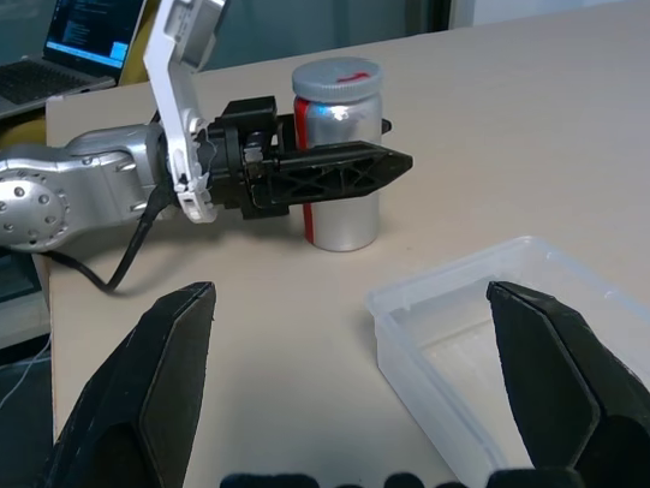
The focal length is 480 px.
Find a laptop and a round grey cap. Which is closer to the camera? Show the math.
Laptop: pixel (95, 22), depth ~ 72.8 cm
Round grey cap: pixel (338, 79), depth ~ 26.9 cm
Depths: 26.9 < 72.8
Closer: round grey cap
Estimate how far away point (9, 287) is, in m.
1.392
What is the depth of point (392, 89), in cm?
61.6
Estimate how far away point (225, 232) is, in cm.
36.8
